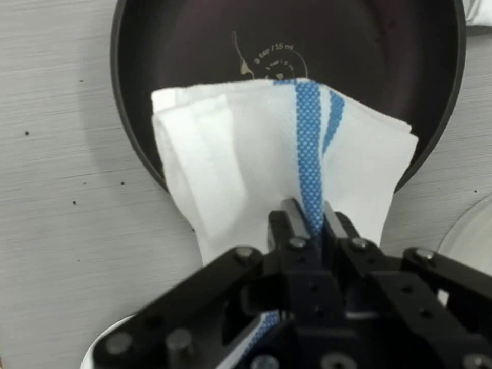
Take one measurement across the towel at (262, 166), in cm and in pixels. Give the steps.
True size ≈ 12.3 cm
Opposite edges: (165, 179), (415, 147)
Size in the image = √((415 - 165)² + (179 - 147)²) = 252 px
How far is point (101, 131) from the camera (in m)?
0.38
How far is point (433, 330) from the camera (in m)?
0.08
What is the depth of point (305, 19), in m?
0.36
